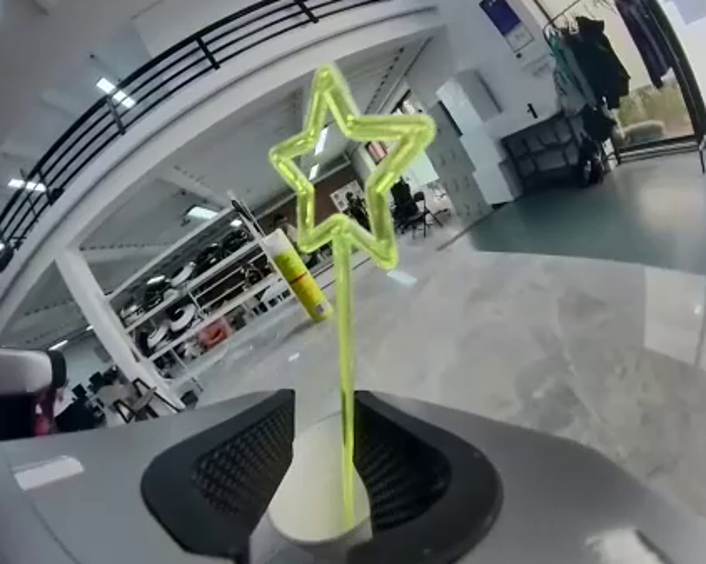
farther object (the surface at (474, 189) | the surface at (141, 301)) - the surface at (474, 189)
lens-to-surface at (94, 299) distance - 1.96m
the surface at (207, 256) depth - 2.38m
the surface at (536, 104) observed depth - 2.06m
lens-to-surface at (379, 44) distance - 2.13m
straight-line distance the surface at (536, 104) to the surface at (474, 189) - 1.40m
